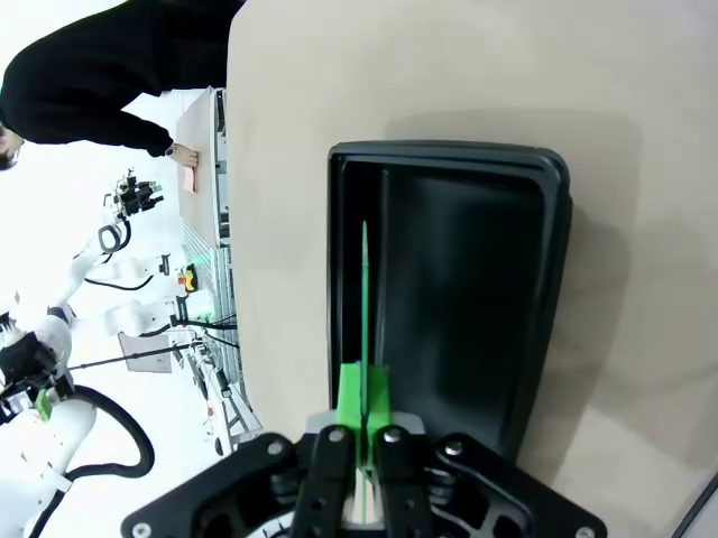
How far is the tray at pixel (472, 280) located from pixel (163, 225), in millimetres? 2843 millimetres
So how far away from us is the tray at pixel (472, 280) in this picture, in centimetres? 17.2 centimetres
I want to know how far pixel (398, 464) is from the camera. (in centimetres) 9.3 centimetres
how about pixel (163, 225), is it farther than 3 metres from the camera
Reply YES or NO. NO
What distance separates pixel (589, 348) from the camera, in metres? 0.128 metres
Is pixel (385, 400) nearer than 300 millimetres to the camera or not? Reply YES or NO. YES
